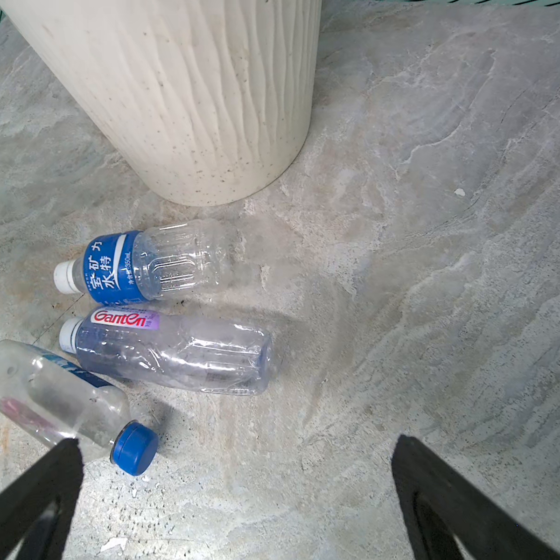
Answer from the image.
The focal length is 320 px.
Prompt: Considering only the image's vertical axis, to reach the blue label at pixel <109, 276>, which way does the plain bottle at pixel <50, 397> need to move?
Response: up

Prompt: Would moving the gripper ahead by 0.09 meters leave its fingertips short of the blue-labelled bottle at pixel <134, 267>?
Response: Yes

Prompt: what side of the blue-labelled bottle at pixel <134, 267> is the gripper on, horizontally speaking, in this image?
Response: right

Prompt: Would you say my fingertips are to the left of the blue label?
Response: No

